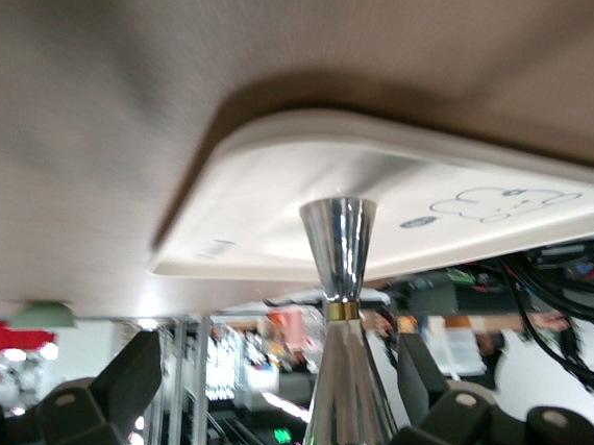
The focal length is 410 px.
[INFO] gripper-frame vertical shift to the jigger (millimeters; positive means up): -31
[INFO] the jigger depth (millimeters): 177
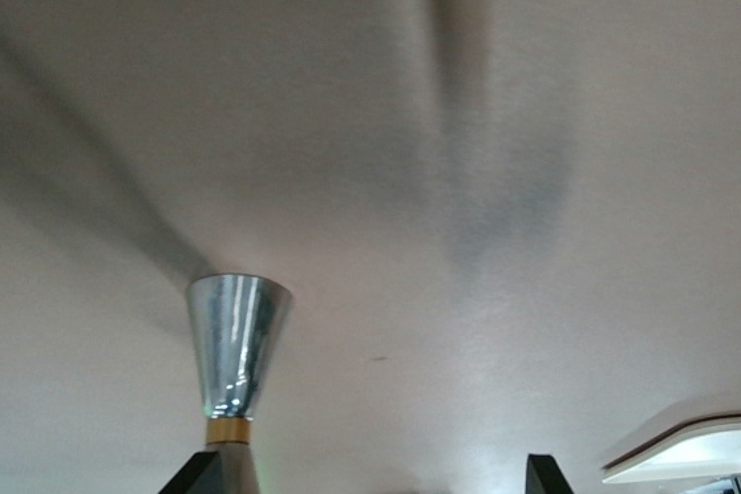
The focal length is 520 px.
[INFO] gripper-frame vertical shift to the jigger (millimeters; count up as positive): +53
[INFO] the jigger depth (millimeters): 182
